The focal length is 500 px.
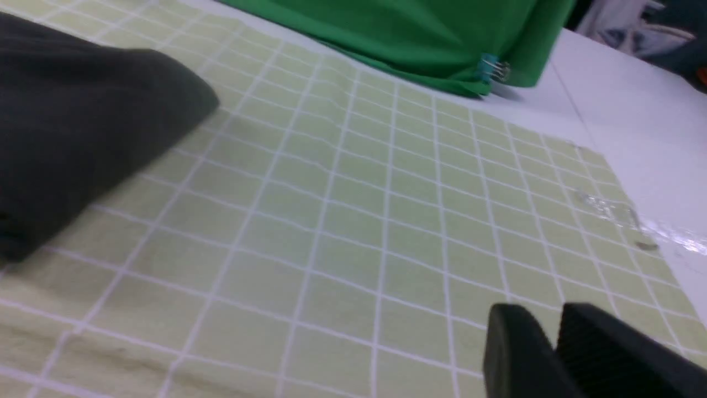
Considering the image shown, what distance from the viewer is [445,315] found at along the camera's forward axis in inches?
13.09

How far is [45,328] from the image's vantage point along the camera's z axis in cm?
23.5

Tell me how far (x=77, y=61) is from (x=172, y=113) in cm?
7.0

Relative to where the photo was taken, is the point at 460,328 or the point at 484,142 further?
the point at 484,142

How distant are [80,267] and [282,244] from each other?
0.116 meters

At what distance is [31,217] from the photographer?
25.6cm

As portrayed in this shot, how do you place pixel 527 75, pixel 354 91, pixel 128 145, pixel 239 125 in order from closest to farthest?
pixel 128 145, pixel 239 125, pixel 354 91, pixel 527 75

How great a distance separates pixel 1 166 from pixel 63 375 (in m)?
0.111

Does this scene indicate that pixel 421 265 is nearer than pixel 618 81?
Yes

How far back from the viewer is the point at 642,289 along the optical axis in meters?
0.440

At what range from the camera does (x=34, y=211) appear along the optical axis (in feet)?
0.844

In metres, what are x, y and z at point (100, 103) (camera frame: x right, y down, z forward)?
(-0.169, -0.068, 0.324)

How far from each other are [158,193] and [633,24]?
1.392 metres

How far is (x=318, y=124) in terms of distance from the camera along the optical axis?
479 millimetres

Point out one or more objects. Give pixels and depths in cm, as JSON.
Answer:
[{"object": "shirt", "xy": [72, 143], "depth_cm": 28.5}]

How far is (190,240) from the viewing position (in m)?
0.309

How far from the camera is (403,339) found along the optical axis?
0.996ft

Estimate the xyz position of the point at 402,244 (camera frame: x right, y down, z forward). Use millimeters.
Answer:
(29, 27, 375)
